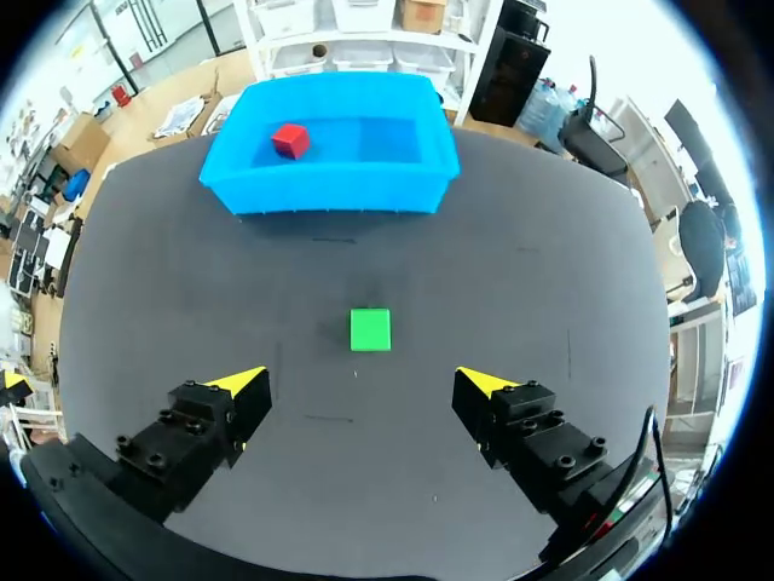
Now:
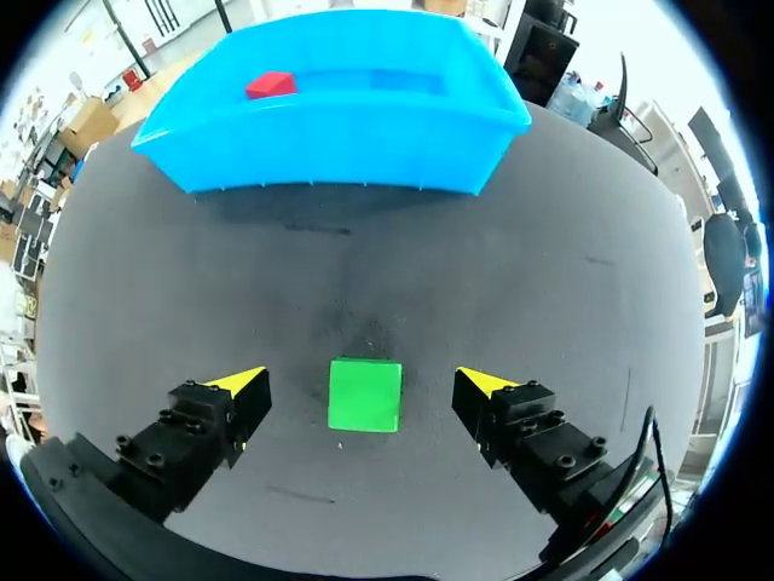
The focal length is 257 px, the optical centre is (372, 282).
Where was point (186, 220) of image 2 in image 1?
[236, 234]
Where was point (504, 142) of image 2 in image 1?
[444, 183]
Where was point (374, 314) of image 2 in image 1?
[371, 288]
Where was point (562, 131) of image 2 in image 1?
[508, 155]
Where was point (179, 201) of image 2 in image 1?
[227, 220]
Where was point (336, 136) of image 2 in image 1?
[345, 184]
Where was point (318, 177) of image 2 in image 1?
[332, 206]
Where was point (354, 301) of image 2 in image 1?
[359, 281]
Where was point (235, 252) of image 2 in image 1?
[279, 255]
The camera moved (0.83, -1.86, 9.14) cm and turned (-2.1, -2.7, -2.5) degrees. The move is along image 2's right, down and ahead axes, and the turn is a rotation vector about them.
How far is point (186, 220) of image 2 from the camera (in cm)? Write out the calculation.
In image 1: (236, 234)
Lens distortion: too large to triangulate
Estimated depth ≈ 14.4 cm
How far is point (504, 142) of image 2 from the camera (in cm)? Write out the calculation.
In image 1: (444, 183)
Lens distortion: too large to triangulate
Estimated depth ≈ 9.8 cm
